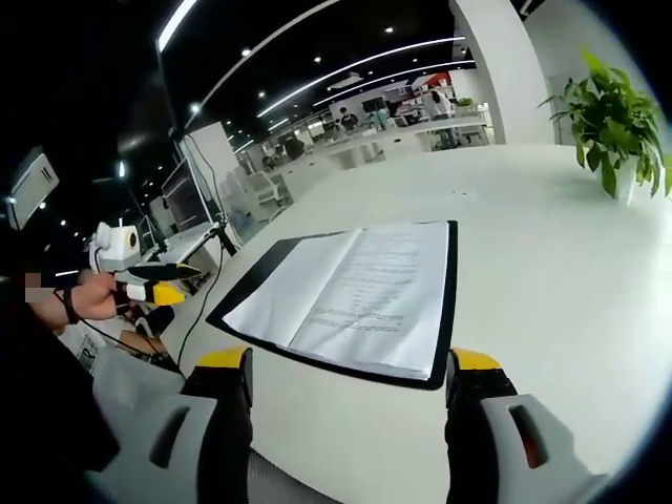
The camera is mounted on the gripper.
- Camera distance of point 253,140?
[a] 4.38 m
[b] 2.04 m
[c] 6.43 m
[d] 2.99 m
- a
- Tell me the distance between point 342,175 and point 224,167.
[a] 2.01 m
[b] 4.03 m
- b
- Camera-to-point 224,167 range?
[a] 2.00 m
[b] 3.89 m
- b
